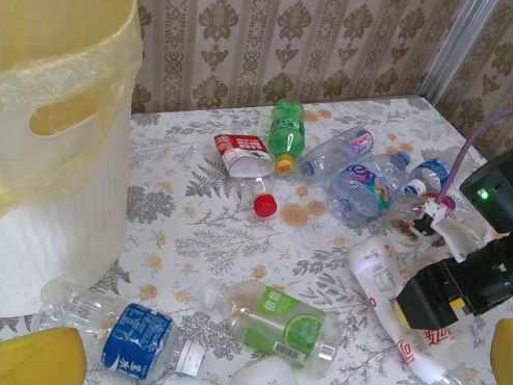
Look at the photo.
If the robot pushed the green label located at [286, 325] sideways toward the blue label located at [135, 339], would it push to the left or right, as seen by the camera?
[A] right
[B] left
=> [B] left
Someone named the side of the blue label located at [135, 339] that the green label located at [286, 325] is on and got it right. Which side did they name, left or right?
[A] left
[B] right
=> [B] right
